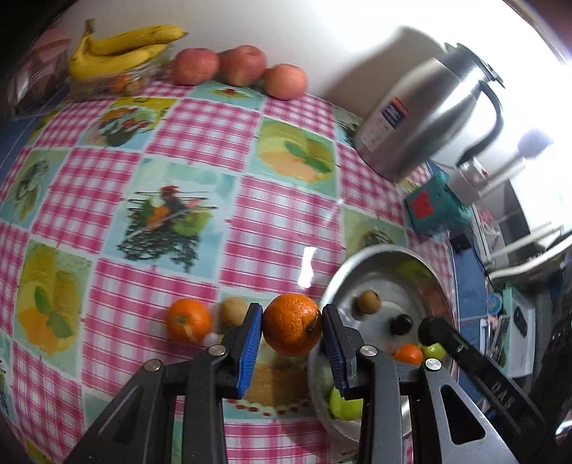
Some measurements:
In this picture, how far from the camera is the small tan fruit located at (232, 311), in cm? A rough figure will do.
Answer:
Roughly 16 cm
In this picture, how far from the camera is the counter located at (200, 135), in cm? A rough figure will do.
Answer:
Roughly 22 cm
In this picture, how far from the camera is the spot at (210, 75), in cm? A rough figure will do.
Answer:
Roughly 25 cm
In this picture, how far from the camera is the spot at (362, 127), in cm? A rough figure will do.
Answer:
Roughly 31 cm
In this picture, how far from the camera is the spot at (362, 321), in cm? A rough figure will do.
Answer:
Roughly 22 cm
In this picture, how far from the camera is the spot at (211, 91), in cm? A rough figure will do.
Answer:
Roughly 26 cm
